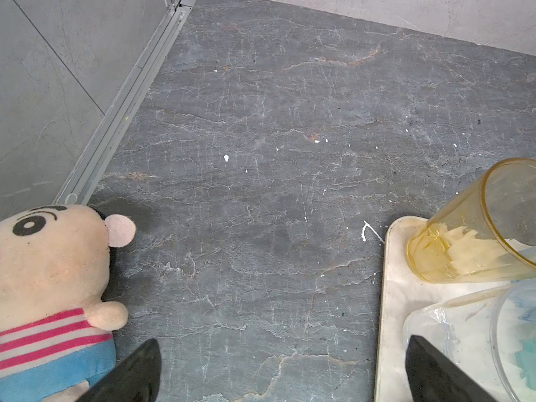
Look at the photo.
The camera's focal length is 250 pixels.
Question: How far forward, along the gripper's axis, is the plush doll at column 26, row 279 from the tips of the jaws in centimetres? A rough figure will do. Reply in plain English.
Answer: The forward distance from the fingertips along the gripper's pointing direction to the plush doll is 9 centimetres.

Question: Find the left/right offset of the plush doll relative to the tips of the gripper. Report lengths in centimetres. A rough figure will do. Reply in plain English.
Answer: The left-right offset of the plush doll with respect to the end effector is 20 centimetres to the left.

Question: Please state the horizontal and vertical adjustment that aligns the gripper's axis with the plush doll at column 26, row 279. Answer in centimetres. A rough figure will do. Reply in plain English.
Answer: The sideways and vertical offset from the gripper's axis to the plush doll at column 26, row 279 is 20 centimetres to the left and 5 centimetres down.

